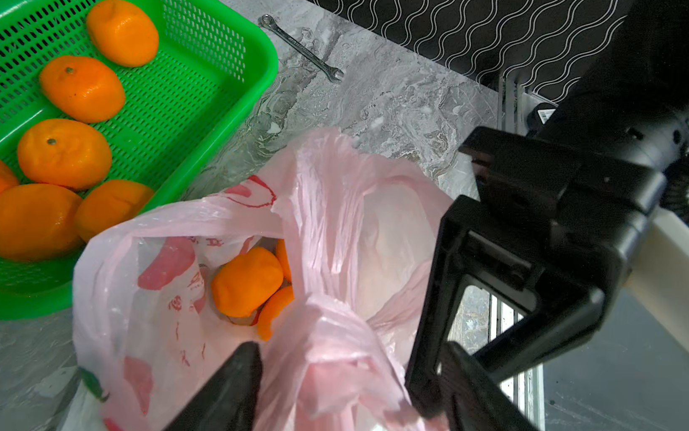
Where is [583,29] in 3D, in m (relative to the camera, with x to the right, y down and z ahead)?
(0.445, -0.323, 0.489)

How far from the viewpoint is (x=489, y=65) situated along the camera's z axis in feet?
1.959

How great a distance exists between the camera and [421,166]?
0.480 metres

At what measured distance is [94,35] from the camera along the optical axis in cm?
36.0

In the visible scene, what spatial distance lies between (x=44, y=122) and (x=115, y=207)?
130 millimetres

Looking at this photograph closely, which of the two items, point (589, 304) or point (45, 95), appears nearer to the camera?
point (589, 304)

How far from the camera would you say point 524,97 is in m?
0.598

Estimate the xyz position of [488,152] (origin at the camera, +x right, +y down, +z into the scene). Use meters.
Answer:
(0.059, -0.024, 0.111)

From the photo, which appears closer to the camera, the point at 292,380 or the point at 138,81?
the point at 292,380

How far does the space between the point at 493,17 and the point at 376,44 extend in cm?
23.2

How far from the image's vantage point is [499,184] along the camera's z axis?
0.109m

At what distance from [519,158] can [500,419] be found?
81 millimetres

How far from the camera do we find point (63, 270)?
0.990ft

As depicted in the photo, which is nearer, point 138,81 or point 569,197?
point 569,197

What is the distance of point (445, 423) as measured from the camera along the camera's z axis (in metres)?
0.113

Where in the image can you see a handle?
(328, 342)

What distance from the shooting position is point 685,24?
9.4cm

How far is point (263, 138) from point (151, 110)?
15.3cm
